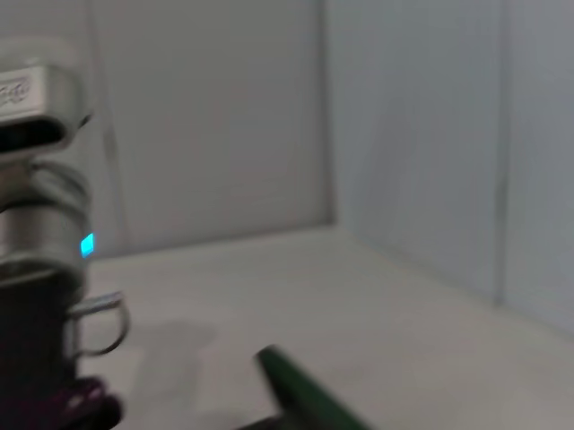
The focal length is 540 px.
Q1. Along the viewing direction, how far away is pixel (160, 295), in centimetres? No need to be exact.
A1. Around 72 centimetres

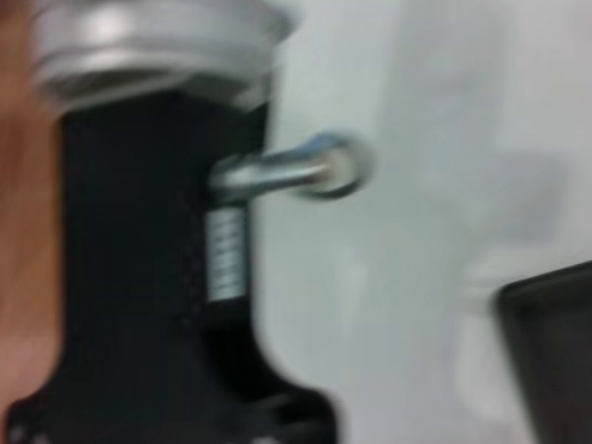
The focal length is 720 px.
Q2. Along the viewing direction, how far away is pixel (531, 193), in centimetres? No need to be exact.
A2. Around 35 centimetres

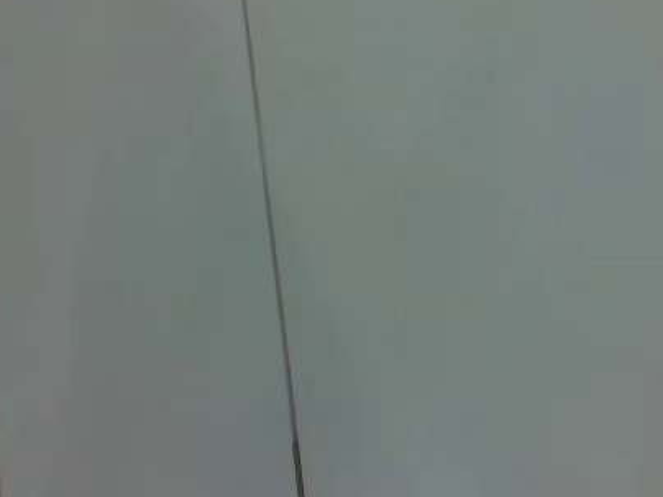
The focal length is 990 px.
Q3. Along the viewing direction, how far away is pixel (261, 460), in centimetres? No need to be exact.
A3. Around 60 centimetres

